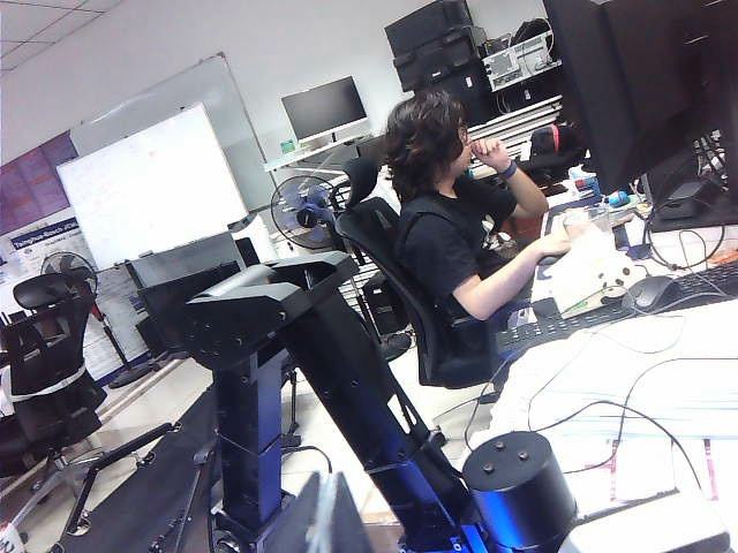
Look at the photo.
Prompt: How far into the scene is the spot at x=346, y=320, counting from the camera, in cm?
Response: Looks like 39 cm.

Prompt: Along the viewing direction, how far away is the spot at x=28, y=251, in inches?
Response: It's 164 in away.

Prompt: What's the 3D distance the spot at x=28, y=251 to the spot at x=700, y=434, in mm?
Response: That's roughly 4770 mm.

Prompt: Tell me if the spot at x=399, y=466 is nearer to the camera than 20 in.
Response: yes

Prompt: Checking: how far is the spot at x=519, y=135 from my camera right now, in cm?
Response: Roughly 275 cm from the viewpoint.

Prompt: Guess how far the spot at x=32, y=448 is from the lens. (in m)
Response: Looks like 2.60 m.

